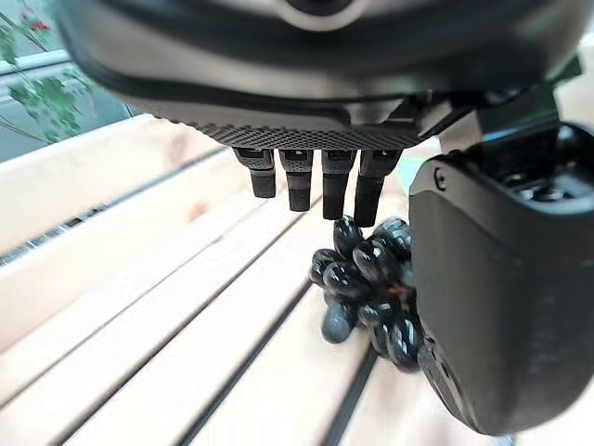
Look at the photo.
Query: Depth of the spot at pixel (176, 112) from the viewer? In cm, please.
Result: 5.7cm
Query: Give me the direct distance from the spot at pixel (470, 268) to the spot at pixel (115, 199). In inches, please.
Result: 12.3in
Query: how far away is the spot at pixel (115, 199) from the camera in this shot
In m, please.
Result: 0.274m
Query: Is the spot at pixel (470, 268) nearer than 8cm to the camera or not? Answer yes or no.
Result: yes
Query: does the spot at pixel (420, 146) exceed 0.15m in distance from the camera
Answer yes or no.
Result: yes
